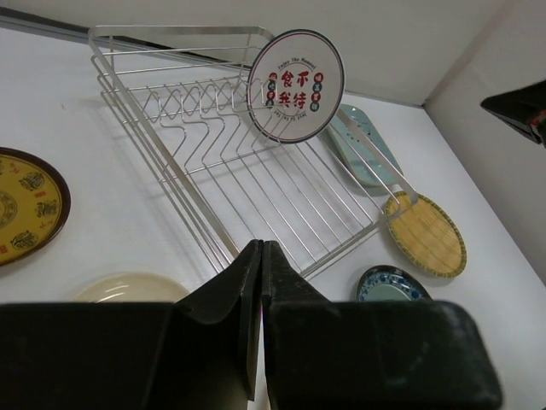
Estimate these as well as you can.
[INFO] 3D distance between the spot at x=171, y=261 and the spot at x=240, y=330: 0.350 m
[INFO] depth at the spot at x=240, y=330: 0.068 m
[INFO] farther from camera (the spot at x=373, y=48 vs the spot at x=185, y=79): the spot at x=373, y=48
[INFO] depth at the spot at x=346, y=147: 0.635 m
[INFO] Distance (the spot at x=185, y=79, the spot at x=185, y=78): 0.005 m
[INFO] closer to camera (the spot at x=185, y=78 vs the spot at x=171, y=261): the spot at x=171, y=261
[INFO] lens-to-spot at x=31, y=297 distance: 0.319 m
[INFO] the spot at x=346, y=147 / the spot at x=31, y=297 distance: 0.529 m
